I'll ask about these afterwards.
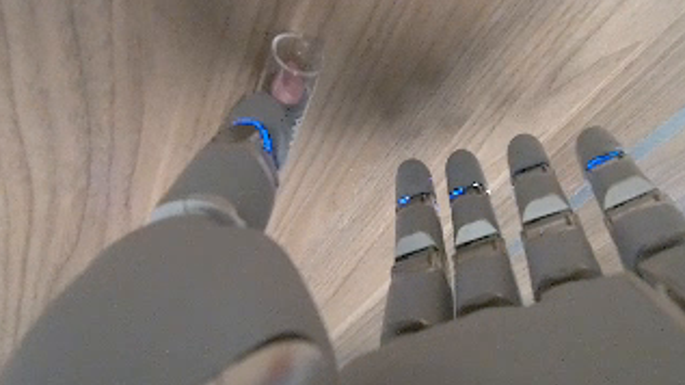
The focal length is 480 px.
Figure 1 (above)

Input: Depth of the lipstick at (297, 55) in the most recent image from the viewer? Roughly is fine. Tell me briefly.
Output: 165 millimeters.
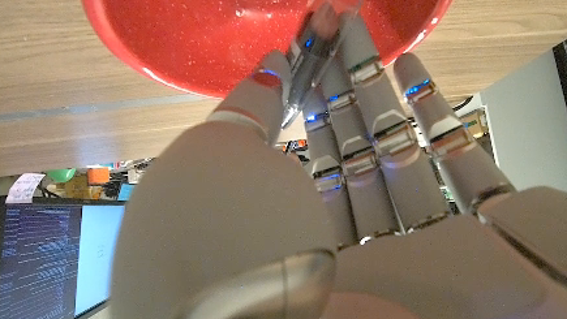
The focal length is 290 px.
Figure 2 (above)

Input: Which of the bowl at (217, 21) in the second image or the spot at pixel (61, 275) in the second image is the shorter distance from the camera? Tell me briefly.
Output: The bowl at (217, 21) in the second image is closest.
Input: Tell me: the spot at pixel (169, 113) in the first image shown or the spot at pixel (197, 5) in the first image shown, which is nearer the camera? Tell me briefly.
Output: The spot at pixel (197, 5) in the first image shown.
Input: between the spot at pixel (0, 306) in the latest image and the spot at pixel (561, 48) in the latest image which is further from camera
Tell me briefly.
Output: The spot at pixel (561, 48) in the latest image lies farther out.
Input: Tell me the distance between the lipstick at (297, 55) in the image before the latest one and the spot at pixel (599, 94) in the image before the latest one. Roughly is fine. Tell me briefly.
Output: Around 148 millimeters.
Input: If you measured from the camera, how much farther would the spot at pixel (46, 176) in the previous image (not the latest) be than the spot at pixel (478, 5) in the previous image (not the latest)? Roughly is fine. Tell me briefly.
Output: Looks like 26 millimeters.
